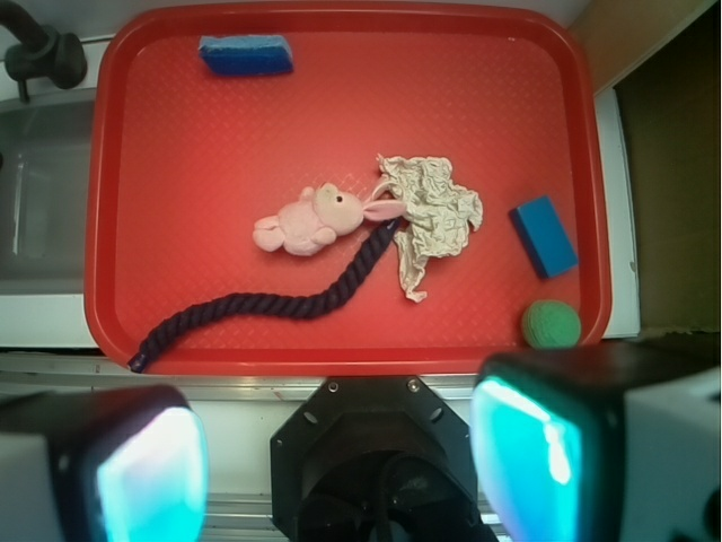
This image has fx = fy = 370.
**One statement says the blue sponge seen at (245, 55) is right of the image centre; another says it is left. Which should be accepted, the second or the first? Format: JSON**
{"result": "the second"}

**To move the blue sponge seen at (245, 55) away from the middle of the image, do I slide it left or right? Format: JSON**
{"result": "left"}

